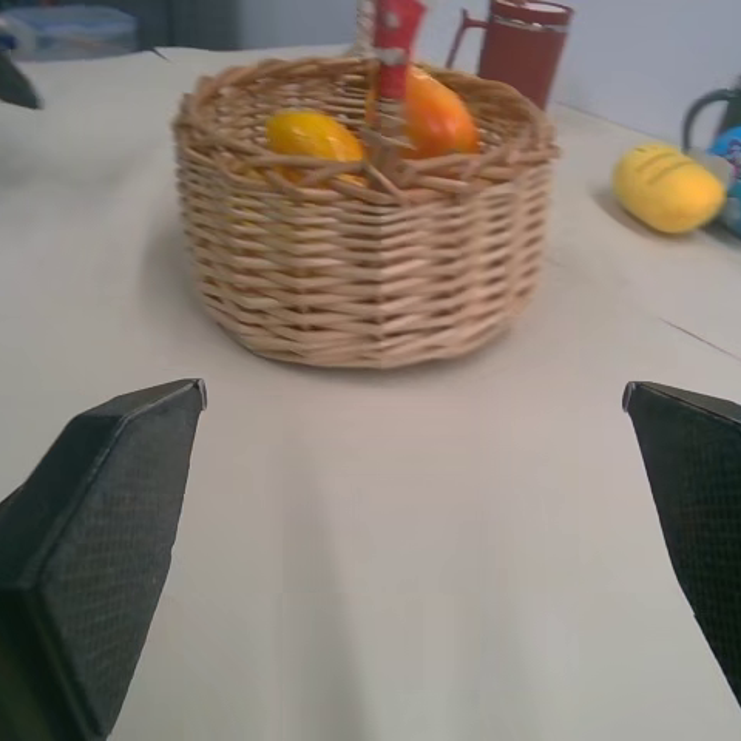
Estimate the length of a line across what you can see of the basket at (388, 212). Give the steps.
True size ≈ 17.4 cm
Edge pixels: (182, 212), (545, 212)
Size in the image = 545 - 182 = 363 px
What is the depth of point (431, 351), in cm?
29.4
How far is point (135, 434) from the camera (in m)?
0.074
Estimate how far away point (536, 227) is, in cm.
29.7
